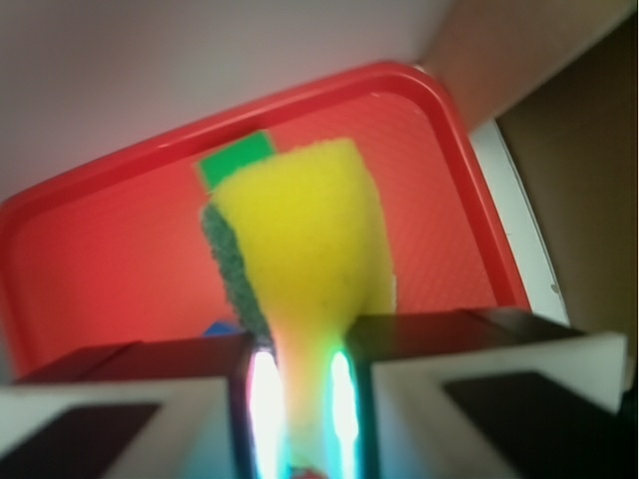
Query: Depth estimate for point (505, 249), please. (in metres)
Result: 0.242 metres.
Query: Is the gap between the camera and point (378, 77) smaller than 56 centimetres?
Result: Yep.
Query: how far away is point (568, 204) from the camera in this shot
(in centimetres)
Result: 22.9 centimetres.
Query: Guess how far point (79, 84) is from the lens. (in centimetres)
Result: 17.0 centimetres.
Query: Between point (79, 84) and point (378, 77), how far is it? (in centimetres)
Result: 20.1 centimetres.
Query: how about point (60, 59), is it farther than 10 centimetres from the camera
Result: Yep.
